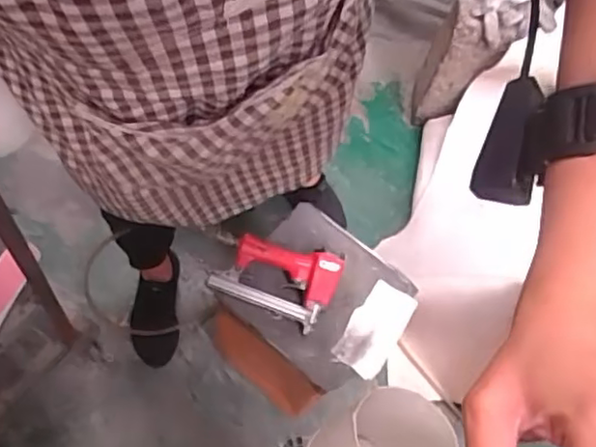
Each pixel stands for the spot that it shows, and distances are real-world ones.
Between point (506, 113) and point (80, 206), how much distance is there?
124.8 cm

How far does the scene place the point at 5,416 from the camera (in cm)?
109.2

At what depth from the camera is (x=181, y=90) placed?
417 millimetres

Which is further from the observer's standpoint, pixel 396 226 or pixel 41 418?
pixel 396 226

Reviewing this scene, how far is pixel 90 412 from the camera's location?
1.238 m

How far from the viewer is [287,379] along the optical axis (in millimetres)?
1162

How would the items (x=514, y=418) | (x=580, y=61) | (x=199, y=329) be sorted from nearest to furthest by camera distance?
(x=514, y=418) → (x=580, y=61) → (x=199, y=329)

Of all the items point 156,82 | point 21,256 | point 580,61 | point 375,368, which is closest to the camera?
point 580,61

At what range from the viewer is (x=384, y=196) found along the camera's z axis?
1558 mm

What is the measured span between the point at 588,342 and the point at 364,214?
3.943 feet

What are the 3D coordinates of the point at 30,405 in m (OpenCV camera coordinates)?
(-0.547, 0.375, 1.223)

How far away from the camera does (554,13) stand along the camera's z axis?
1.389 m

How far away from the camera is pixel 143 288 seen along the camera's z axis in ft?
4.410

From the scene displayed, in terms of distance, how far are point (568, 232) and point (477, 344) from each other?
2.921 feet

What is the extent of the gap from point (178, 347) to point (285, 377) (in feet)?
0.923

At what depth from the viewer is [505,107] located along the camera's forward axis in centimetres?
39.2

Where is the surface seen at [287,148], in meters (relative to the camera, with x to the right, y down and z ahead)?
(-0.013, -0.081, 0.684)

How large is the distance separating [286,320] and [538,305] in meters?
0.721

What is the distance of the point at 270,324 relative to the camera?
39.71 inches

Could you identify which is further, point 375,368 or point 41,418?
point 41,418

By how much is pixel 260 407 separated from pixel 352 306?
36.0 centimetres

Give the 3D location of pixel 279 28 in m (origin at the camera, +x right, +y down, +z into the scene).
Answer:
(-0.012, -0.116, 0.381)

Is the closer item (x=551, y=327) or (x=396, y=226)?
(x=551, y=327)
